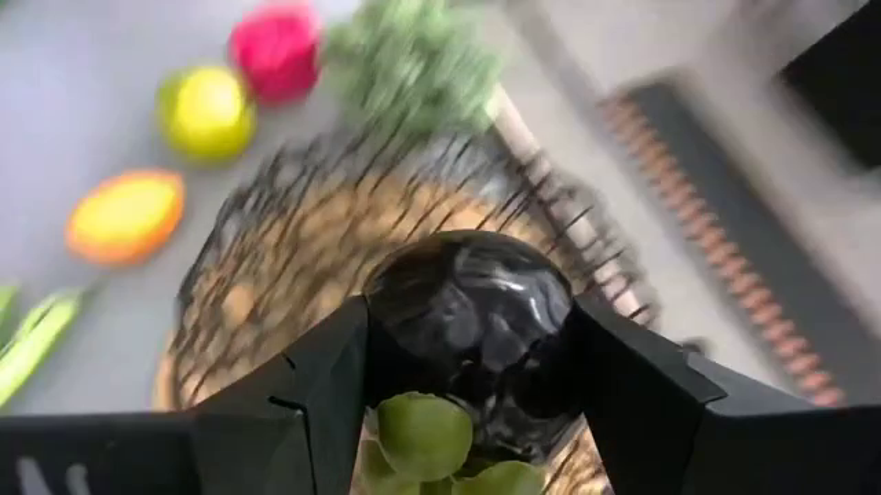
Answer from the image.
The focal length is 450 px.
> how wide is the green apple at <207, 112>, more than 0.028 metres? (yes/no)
yes
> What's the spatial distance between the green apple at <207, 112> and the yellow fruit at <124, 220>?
about 0.102 metres
